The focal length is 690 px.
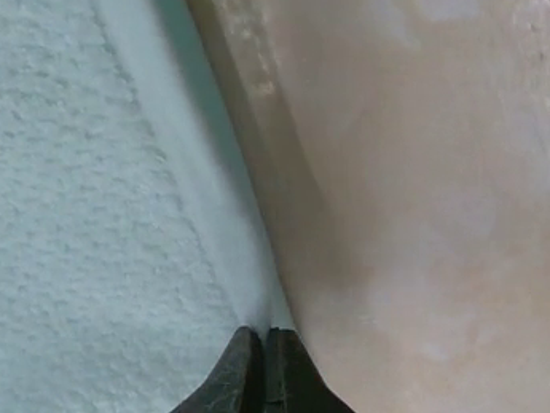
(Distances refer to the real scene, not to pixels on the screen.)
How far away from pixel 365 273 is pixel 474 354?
3.4 centimetres

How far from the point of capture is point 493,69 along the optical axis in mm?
137

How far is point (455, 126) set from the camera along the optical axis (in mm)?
143

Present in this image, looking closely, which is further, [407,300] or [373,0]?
[407,300]

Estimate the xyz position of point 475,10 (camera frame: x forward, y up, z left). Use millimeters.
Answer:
(133, 38, -39)

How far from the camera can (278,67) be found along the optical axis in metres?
0.144

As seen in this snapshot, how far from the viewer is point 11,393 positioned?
177 millimetres

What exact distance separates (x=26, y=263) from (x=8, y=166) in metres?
0.023

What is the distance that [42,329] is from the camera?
16.7 cm

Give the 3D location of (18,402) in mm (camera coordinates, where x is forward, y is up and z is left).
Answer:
(177, -51, 67)

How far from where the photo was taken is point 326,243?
6.23 inches

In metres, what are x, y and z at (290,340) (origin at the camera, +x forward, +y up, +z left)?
(0.130, -0.025, -0.003)

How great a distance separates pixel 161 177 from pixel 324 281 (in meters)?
0.045

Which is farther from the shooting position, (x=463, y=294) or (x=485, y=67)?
(x=463, y=294)

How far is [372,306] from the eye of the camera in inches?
6.43

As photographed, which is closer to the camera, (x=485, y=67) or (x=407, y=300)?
(x=485, y=67)

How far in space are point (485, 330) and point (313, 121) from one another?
2.55 inches

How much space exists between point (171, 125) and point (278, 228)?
34mm

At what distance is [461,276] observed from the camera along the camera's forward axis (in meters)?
0.157

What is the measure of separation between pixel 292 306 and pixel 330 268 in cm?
1.4

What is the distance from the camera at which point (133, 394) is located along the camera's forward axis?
0.170 metres
